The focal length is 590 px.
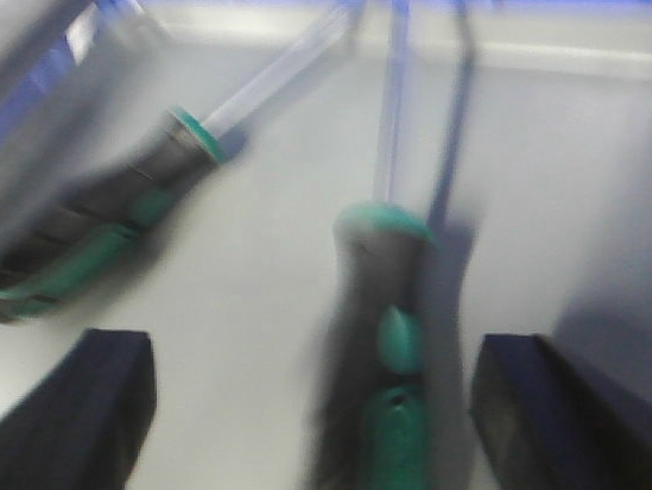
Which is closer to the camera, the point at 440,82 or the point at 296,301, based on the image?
the point at 296,301

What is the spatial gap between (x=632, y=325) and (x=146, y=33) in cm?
29.0

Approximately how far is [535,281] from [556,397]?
0.358 feet

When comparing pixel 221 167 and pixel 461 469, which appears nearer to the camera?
pixel 461 469

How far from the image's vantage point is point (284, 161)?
261 millimetres

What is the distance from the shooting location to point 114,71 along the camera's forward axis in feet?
1.07

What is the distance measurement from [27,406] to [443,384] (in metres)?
0.13

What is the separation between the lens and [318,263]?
227 mm

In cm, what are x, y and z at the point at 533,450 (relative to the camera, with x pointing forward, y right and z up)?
(8.3, 2.8, -2.8)

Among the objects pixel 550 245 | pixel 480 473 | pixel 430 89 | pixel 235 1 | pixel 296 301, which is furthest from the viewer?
pixel 235 1

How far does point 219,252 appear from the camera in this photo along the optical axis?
0.801 feet

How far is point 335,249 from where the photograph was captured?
22.8cm

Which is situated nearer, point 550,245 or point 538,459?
point 538,459

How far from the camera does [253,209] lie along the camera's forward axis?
25.1 centimetres

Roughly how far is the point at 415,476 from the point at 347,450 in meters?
0.02

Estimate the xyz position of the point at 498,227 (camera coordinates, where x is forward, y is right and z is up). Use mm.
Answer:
(208, 60, 6)

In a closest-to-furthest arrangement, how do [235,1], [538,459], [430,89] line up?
[538,459]
[430,89]
[235,1]

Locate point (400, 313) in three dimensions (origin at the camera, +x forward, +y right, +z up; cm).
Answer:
(17.5, 2.2, -2.0)

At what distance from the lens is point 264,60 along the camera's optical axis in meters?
0.31

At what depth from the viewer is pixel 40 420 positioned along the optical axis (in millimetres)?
81

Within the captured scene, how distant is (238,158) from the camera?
0.27 meters

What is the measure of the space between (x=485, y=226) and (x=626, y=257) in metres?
0.04

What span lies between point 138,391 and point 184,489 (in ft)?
0.38
